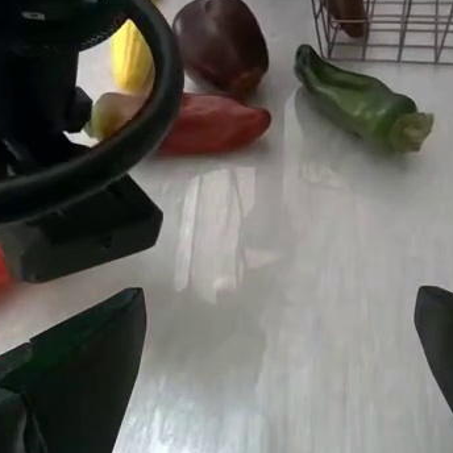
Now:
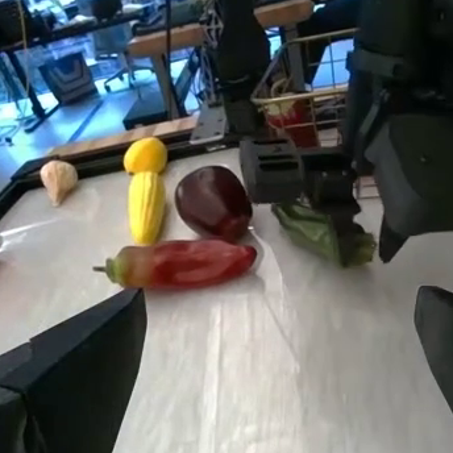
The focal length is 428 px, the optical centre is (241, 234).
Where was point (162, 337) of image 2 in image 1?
hidden
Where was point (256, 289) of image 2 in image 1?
[266, 162]
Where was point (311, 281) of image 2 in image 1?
[335, 160]
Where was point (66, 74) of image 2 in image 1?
out of view
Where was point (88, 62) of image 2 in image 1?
out of view
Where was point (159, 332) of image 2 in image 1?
hidden
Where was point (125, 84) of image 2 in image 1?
out of view
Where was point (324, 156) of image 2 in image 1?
moved
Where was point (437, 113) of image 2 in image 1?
moved
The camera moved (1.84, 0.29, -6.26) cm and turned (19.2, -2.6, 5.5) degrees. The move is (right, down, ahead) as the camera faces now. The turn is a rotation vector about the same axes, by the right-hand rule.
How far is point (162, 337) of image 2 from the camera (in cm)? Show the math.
In image 1: hidden, so can't triangulate
Depth by eye ≈ 33.3 cm
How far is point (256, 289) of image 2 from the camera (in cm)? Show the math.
In image 1: (266, 162)
Lens distortion: small
Corrected for the turn = (266, 162) rotated by (-19.2, 2.6, -5.5) degrees = (286, 304)
Parallax in x = 286 - 256 = 30 px
Pixels from centre = 286 - 241 = 45 px
Depth = (focal length · move right - pixels from centre · move ahead) / parallax = (428 · 1.84 - 45 · (-6.26)) / 30 = (787.52 - (-281.7)) / 30 = 1069.22 / 30 = 35.6 cm
